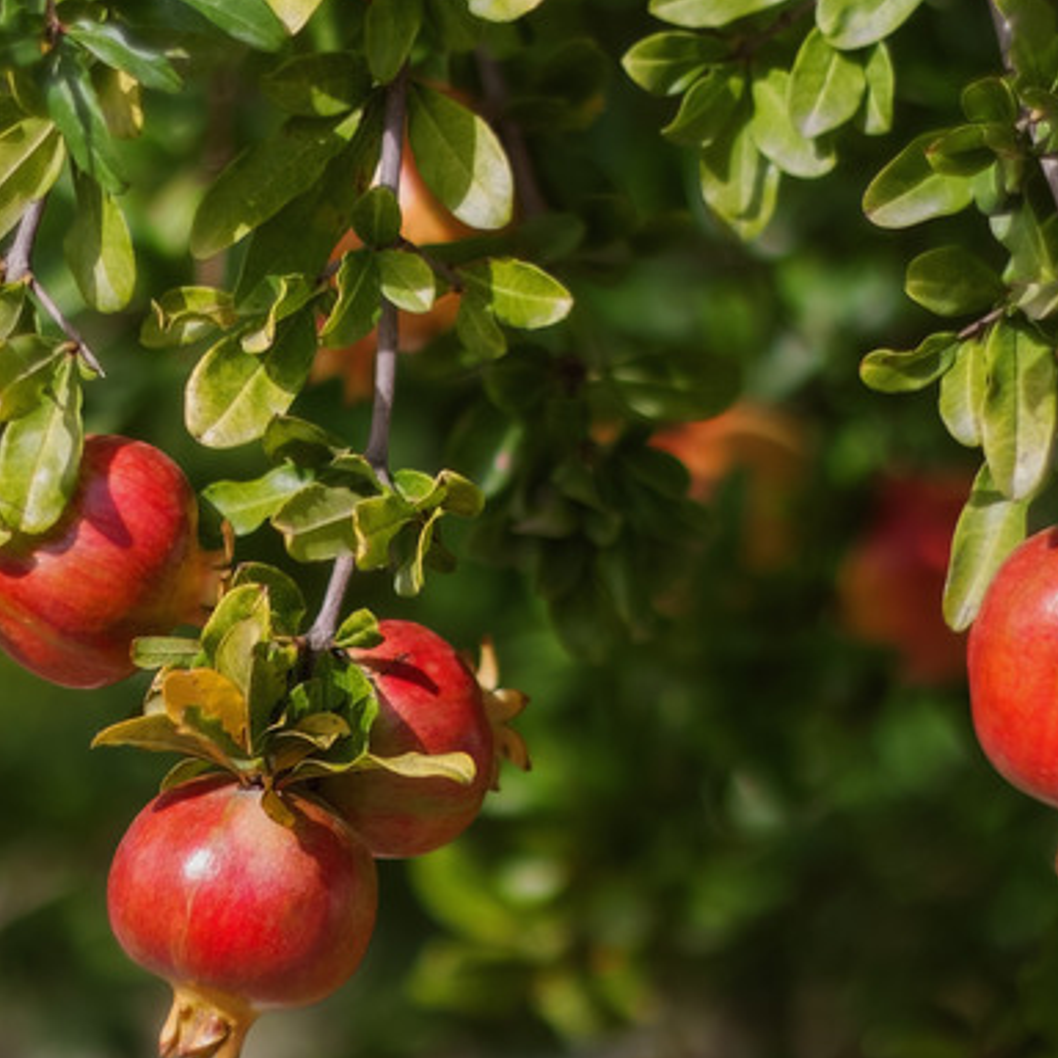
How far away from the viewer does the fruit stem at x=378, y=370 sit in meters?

0.88

